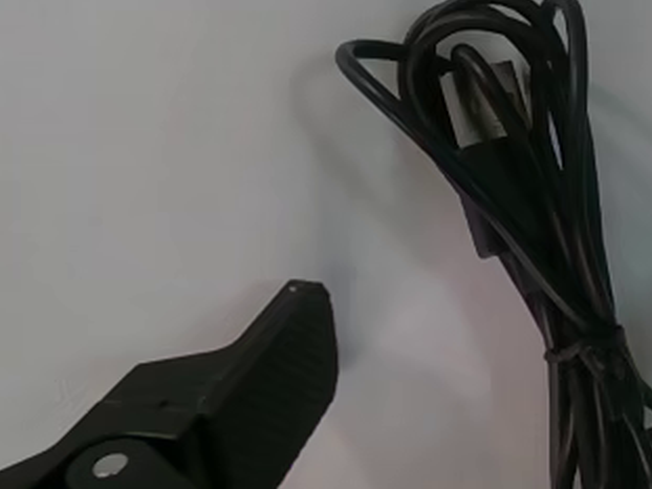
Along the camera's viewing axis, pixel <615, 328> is 15 cm out.
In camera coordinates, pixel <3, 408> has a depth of 15 cm.
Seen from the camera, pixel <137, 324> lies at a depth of 16 cm.
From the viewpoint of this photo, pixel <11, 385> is 15 cm away.
